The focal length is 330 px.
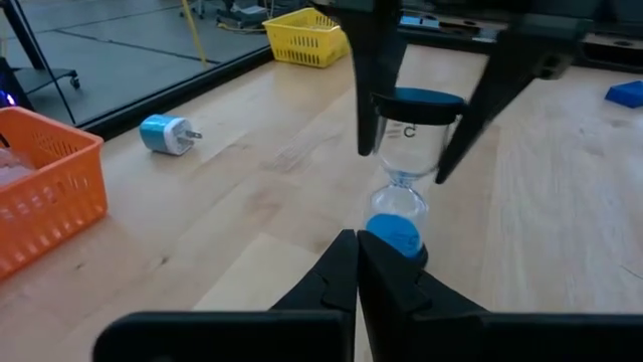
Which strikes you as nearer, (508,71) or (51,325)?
(508,71)

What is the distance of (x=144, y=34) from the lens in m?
3.782

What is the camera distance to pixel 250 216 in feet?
0.779

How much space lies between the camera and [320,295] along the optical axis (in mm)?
64

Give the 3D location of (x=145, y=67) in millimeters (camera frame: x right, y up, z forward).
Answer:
(-1642, 1074, 2967)

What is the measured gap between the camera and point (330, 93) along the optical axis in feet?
1.383

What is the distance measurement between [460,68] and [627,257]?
1.211ft

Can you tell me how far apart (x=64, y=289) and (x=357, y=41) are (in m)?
0.215

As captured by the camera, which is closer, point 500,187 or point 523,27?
point 523,27

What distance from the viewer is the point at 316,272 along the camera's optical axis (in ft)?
0.245

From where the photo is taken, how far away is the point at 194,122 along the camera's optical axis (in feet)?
1.162

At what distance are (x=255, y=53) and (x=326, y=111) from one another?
194 mm

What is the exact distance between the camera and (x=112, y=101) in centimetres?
241.1

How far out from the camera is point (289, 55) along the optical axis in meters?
0.502

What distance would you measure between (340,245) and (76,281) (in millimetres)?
185

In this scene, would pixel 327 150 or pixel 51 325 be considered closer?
pixel 51 325

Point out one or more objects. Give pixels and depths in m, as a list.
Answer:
- hourglass [404, 172]: 0.162 m

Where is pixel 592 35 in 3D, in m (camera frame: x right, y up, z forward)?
(0.101, 0.056, 0.121)
